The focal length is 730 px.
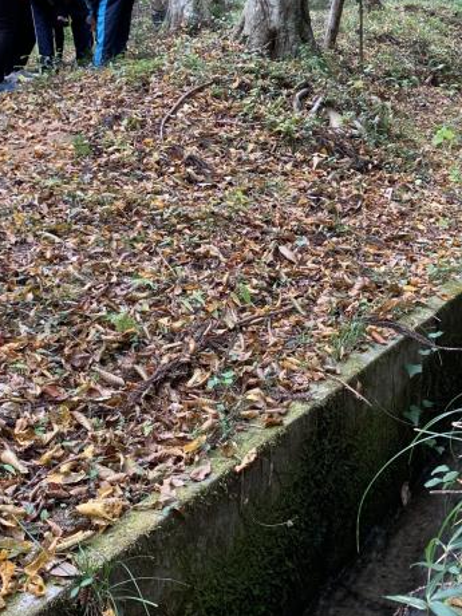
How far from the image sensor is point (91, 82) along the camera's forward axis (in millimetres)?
6624

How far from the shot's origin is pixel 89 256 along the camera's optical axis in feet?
13.7

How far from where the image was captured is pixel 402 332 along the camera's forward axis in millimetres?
3960

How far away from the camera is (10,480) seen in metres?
2.79

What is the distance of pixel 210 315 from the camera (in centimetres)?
390

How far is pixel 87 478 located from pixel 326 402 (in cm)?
115

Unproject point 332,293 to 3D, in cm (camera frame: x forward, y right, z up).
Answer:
(426, 59, 9)

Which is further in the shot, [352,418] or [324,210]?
[324,210]

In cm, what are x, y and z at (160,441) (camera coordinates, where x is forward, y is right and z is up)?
(311, -30, -55)

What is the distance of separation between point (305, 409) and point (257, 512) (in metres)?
0.50

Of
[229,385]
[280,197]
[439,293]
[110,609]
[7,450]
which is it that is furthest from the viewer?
[280,197]

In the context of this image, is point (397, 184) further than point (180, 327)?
Yes

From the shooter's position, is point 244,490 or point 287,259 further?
point 287,259

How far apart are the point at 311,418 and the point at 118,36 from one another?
17.2 ft

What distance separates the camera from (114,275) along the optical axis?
159 inches

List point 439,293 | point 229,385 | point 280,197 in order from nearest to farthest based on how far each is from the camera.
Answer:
point 229,385 → point 439,293 → point 280,197

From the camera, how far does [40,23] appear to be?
7.12m

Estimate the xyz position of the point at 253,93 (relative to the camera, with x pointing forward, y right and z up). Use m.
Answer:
(6.40, 0.20, 1.92)

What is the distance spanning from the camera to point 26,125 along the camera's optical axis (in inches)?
231

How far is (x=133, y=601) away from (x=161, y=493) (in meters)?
0.38

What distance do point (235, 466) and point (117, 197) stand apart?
237 cm

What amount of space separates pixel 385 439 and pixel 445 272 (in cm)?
133

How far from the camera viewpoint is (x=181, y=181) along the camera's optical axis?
5.11 metres
